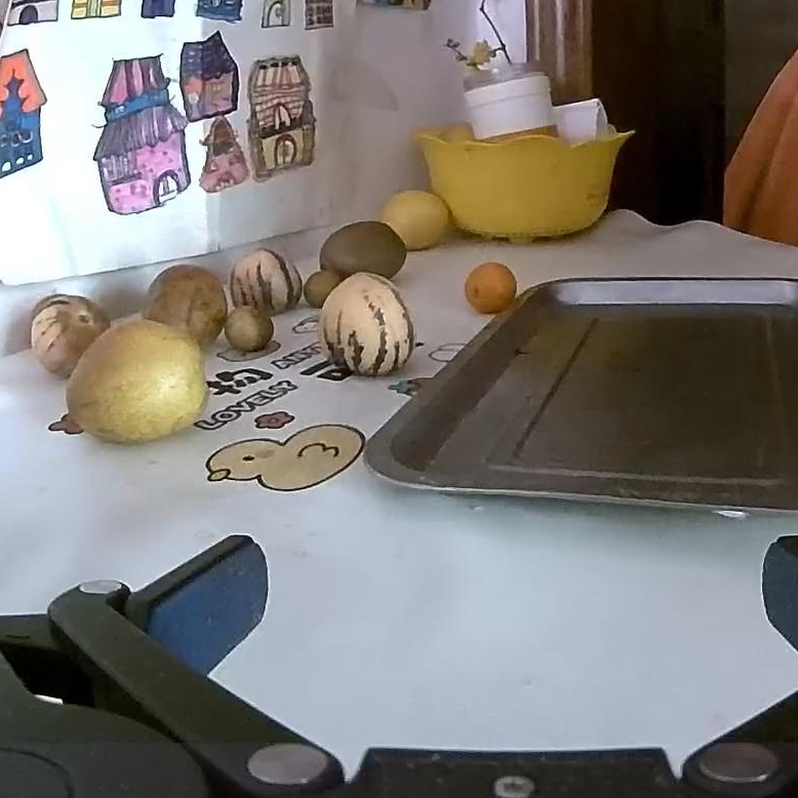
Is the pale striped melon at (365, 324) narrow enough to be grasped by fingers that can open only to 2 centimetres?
no
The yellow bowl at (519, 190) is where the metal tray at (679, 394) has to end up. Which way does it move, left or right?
left
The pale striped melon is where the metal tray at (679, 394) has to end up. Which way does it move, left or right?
left
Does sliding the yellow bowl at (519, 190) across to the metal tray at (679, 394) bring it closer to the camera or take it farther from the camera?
closer
